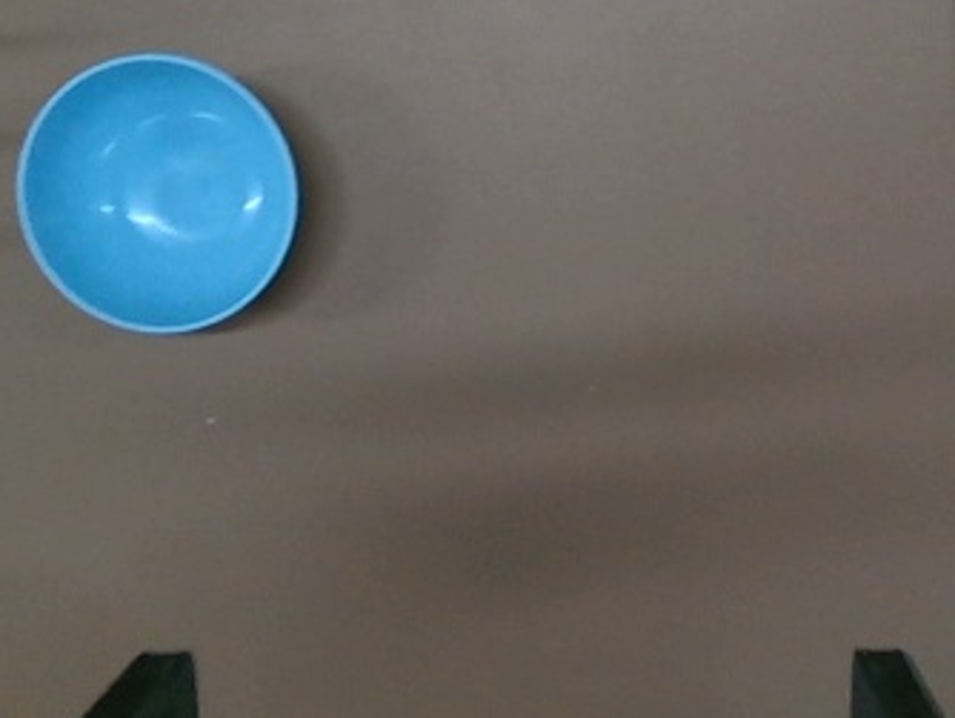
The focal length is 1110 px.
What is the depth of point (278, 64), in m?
0.573
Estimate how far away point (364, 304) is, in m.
0.586
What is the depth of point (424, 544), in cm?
59.9
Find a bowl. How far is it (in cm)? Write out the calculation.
Position in the image: (152, 170)
Opposite edges: (18, 194), (298, 194)
Size in the image = 298 - 18 = 280 px
Physical size ≈ 13.2 cm
Depth = focal length * physical size / size in the image = 1110 * 13.2 / 280 = 52.3 cm
